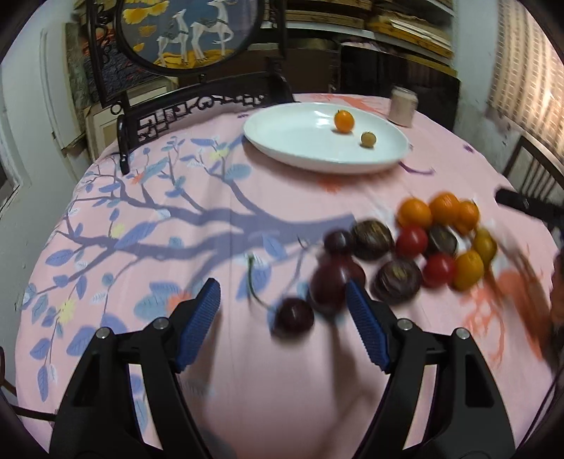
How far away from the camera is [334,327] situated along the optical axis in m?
0.137

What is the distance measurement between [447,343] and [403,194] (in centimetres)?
21.3

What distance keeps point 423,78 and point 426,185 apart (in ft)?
6.353

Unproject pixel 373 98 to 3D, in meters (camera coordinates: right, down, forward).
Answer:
(0.305, -0.419, 0.591)

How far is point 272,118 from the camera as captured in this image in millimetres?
356

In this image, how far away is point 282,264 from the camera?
173 millimetres

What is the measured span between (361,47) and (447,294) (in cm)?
134.0

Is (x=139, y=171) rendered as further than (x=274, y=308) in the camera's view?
Yes

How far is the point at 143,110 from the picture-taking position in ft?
1.007

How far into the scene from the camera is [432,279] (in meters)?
0.141

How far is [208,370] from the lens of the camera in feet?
0.371

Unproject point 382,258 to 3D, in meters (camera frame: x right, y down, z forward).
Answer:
(0.088, 0.031, 0.173)

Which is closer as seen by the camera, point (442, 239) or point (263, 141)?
point (442, 239)

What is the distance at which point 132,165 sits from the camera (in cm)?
30.4

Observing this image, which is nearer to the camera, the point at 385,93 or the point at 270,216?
the point at 270,216

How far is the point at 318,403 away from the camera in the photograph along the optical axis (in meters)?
0.099

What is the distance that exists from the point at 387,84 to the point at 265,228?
2.478 meters

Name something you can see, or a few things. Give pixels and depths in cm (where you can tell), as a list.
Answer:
- small brown fruit (368, 138): 30.4 cm
- small orange fruit (344, 120): 33.3 cm
- pale drink can (403, 106): 38.5 cm
- white plate (299, 148)
